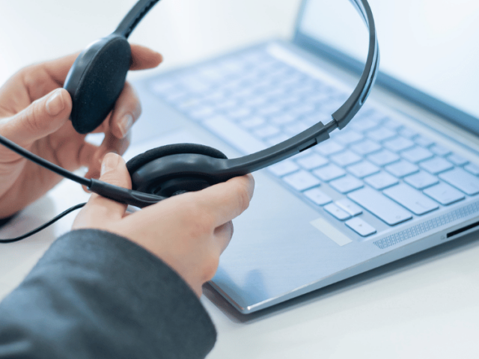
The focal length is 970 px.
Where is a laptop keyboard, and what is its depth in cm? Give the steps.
Pixel: (335, 162)
Opposite edges: (157, 79), (467, 199)
Apparent size = √((467 − 157)² + (199 − 79)²) = 332 px
Actual size ≈ 22.7 cm
Depth = focal length × actual size / apparent size = 970 × 22.7 / 332 = 66.3 cm
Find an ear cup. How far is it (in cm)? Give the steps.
Pixel: (171, 152)
Opposite edges: (127, 161), (221, 152)
Apparent size = √((221 − 127)² + (161 − 152)²) = 94 px
Actual size ≈ 5.2 cm
Depth = focal length × actual size / apparent size = 970 × 5.2 / 94 = 53.7 cm
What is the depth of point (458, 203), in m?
0.591
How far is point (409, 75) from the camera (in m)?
0.719
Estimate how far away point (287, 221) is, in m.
0.591
